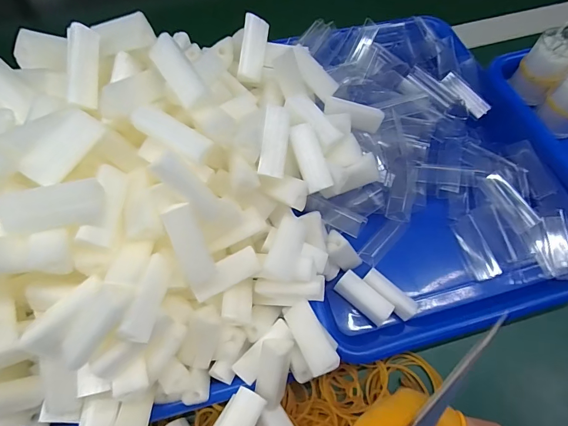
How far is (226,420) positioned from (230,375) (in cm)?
2.8

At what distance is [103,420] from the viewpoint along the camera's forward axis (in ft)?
0.681

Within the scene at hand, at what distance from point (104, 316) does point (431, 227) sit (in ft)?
0.916

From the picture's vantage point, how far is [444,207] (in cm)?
33.1

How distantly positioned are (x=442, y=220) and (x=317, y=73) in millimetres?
174

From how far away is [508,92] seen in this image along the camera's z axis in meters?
0.355

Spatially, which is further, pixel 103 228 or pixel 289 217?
pixel 289 217

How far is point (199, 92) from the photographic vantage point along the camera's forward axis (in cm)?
21.5

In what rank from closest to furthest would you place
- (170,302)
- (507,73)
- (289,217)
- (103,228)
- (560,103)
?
(103,228), (170,302), (289,217), (560,103), (507,73)

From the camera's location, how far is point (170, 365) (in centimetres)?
21.5

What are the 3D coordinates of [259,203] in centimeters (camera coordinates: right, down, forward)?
(-1.7, -0.6, 24.3)

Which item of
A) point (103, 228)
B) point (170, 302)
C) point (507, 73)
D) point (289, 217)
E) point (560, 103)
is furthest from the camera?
point (507, 73)

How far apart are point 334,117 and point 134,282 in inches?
6.71

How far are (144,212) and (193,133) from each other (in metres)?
0.053

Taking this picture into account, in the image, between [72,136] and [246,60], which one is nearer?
[72,136]

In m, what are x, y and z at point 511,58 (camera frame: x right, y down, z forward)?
(0.230, -0.156, 0.363)

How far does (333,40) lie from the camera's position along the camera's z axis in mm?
379

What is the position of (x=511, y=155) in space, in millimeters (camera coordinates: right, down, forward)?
(213, -54, 336)

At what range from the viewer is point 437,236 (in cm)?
33.2

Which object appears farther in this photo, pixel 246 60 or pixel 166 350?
pixel 246 60

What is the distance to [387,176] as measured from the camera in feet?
1.015

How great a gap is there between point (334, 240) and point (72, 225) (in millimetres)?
170

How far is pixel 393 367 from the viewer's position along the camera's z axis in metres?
0.274
